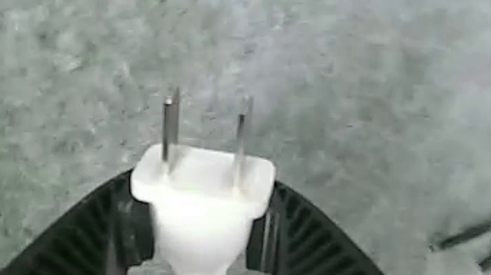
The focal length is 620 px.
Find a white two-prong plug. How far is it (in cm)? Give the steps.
Position in the image: (206, 194)
Opposite edges: (131, 178), (249, 226)
Span in pixels = sqrt((249 - 131)^2 + (226 - 178)^2) = 127 px
True span: about 2.4 cm
Depth = focal length * true span / span in pixels = 620 * 2.4 / 127 = 11.7 cm
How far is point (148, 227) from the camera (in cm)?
11.5
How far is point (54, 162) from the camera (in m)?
0.211
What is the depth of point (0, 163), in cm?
20.8
